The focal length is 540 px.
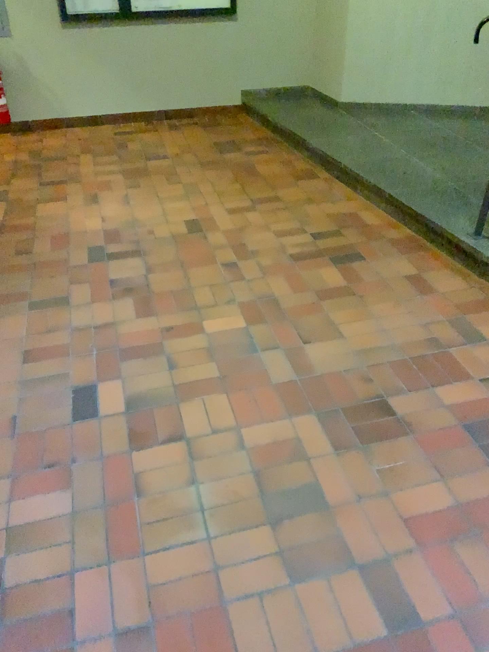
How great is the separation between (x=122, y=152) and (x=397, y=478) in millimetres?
3692

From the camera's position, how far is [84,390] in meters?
2.23

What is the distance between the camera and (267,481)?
6.07 ft

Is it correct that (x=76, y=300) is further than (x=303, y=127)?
No

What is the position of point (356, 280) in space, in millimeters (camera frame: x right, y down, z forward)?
(604, -207, 2893)

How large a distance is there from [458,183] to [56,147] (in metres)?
3.32

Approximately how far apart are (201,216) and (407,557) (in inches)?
98.3

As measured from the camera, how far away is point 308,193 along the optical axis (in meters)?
3.82

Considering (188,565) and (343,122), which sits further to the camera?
(343,122)

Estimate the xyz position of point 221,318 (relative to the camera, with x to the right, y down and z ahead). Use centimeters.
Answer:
(-11, 0, 263)

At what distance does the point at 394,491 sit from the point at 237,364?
33.6 inches

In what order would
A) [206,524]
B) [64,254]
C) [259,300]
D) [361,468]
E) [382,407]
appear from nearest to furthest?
[206,524]
[361,468]
[382,407]
[259,300]
[64,254]

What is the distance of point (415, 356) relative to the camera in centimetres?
238

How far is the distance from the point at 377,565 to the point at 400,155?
3175 mm

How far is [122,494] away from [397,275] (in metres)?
1.86

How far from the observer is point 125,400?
2.18 meters

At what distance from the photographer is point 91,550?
5.40 ft

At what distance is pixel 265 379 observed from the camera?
2.28m

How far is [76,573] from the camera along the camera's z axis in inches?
62.5

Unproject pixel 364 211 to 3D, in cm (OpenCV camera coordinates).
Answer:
(79, -71, 356)

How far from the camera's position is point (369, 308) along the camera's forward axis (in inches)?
106

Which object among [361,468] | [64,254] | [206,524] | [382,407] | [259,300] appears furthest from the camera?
[64,254]

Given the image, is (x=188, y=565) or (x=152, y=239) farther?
(x=152, y=239)
